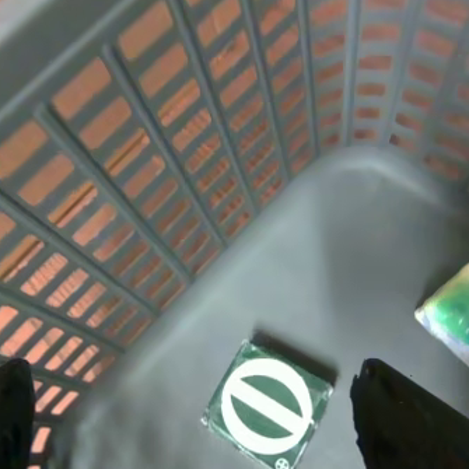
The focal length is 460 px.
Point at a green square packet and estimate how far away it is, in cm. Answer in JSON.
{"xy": [268, 403], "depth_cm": 28.5}
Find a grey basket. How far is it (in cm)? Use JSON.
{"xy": [157, 184], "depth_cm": 25.1}
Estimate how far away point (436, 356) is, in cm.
29.1
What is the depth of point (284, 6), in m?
0.234
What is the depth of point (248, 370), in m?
0.296
